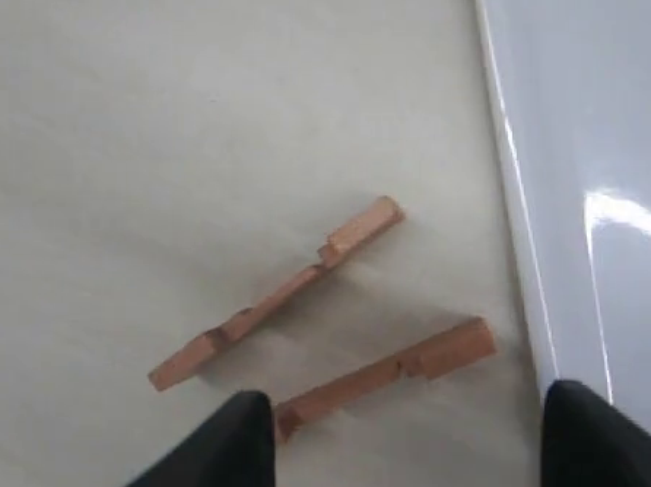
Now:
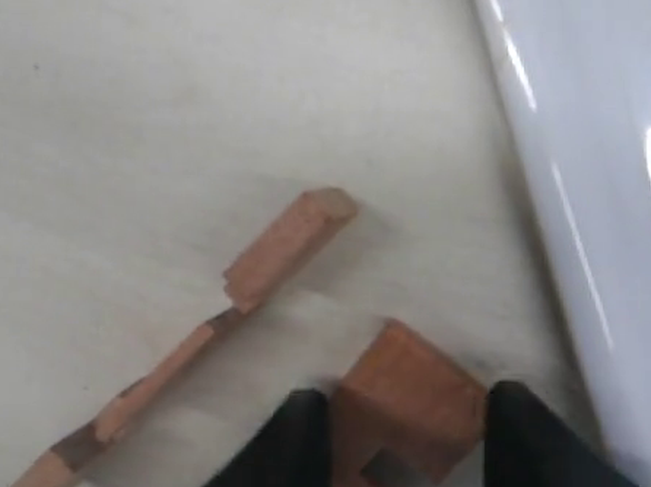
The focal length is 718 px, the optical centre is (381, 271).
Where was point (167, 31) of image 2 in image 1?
[298, 91]
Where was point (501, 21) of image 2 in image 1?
[504, 112]
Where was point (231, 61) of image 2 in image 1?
[335, 115]
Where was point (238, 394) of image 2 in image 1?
[309, 326]
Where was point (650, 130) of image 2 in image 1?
[587, 193]
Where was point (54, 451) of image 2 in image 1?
[206, 335]
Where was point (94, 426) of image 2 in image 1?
[223, 329]
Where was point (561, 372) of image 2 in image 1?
[518, 333]
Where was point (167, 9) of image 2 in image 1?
[300, 78]
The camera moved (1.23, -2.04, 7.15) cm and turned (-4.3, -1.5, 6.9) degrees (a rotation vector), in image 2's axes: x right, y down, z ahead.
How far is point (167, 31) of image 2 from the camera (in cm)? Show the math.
Match in image 1: (298, 91)
Lens distortion: small
Without the rotation = (298, 91) rotated by (4.3, 1.5, -6.9) degrees = (291, 44)
Shift in x = 291 − 167 = 124 px
Pixels from centre = 291 − 381 = -90 px
Depth = (focal length × move right − pixels from centre × move ahead) ÷ shift = (718 × 1.23 − (-90) × 7.15) ÷ 124 = (883.14 − (-643.5)) ÷ 124 = 1526.64 ÷ 124 = 12.3 cm
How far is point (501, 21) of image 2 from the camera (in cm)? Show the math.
Match in image 1: (504, 112)
Lens distortion: small
Without the rotation = (504, 112) rotated by (4.3, 1.5, -6.9) degrees = (502, 38)
Shift in y = 38 − 21 = 17 px
Pixels from centre = 38 − 271 = -233 px
Depth = (focal length × move down − pixels from centre × move ahead) ÷ shift = (718 × (-2.04) − (-233) × 7.15) ÷ 17 = (-1464.72 − (-1665.95)) ÷ 17 = 201.23 ÷ 17 = 11.8 cm
